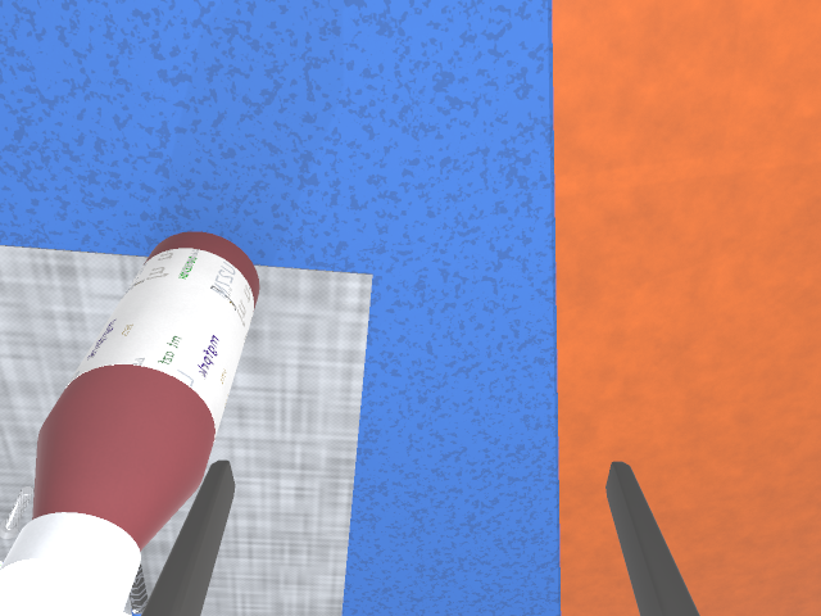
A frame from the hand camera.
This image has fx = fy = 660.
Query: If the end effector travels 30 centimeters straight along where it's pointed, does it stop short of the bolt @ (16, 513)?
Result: no
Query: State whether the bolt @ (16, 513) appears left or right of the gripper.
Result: left
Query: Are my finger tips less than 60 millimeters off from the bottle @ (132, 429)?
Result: no
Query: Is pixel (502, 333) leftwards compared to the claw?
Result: no
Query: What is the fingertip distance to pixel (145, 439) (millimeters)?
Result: about 96 millimeters
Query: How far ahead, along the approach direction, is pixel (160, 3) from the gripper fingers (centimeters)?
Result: about 16.2 centimeters
